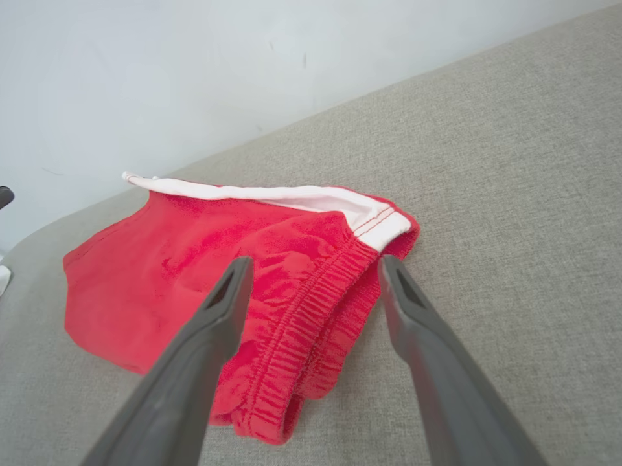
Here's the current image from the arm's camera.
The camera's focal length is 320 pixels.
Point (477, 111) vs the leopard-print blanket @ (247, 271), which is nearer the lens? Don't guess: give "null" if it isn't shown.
null

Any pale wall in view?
Yep.

